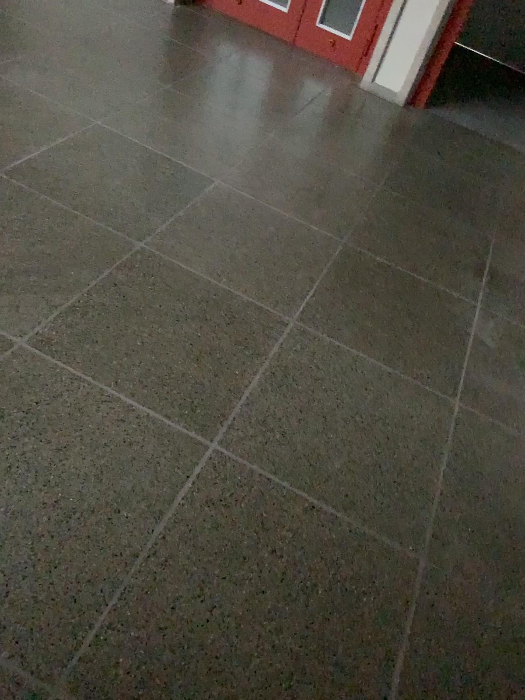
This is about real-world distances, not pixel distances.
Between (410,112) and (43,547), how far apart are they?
13.0 ft

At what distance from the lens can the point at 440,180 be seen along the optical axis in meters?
3.54

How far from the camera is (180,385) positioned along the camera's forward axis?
1.84 metres

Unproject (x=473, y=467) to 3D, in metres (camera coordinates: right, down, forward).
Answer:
(0.70, 0.42, 1.93)

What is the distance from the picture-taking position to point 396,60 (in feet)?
13.3

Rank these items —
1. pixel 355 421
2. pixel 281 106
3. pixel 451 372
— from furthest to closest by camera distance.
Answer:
pixel 281 106
pixel 451 372
pixel 355 421

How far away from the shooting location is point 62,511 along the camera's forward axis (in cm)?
146

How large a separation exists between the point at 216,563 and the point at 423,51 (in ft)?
12.4

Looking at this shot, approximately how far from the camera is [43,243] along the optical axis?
84.6 inches

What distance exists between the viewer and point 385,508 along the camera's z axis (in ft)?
5.65

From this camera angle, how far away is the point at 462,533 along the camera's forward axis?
174 centimetres

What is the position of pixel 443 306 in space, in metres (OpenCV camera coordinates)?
(0.80, -0.16, 2.56)

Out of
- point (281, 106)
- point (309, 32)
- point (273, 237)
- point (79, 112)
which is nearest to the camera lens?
point (273, 237)

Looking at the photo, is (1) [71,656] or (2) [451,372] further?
(2) [451,372]

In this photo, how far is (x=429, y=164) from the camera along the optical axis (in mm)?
3680

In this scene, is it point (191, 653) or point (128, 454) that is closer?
point (191, 653)

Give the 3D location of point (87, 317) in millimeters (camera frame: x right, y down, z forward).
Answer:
(-584, -85, 1947)

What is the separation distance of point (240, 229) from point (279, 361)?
0.79m

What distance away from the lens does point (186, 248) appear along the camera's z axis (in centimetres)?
236

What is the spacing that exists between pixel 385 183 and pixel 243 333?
167 centimetres

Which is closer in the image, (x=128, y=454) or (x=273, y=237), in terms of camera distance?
(x=128, y=454)

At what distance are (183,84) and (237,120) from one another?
1.48ft

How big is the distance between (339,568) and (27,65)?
299cm
